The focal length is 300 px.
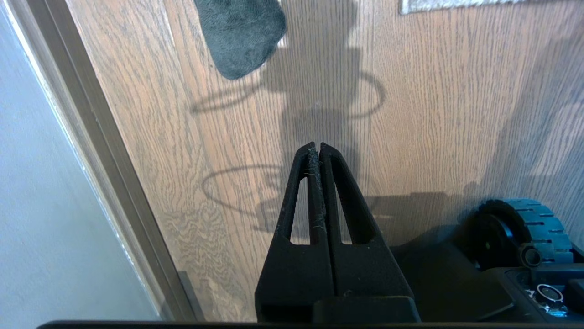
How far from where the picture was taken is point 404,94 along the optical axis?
16.24 inches

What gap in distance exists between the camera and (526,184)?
48.4cm

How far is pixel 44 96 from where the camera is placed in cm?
33.0

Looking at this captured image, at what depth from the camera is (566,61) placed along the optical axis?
1.275 feet

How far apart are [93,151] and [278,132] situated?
245 mm

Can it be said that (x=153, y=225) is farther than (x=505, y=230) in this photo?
Yes

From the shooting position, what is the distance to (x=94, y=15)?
358 mm

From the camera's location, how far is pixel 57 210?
1.112ft

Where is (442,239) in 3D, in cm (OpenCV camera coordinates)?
(27.3, 12.6, 53.9)

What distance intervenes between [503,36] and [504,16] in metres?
0.024

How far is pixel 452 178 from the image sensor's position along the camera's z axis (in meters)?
0.479

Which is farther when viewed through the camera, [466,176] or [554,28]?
[466,176]

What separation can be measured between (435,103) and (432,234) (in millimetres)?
245

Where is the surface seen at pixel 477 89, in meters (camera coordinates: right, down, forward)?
(0.256, -0.110, 0.408)

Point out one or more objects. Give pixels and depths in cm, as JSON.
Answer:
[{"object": "cloth", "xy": [240, 34], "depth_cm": 34.1}]

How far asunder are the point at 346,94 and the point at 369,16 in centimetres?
9.9

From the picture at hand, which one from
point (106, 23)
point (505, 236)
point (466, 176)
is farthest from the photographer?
point (466, 176)

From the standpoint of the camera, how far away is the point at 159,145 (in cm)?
44.6
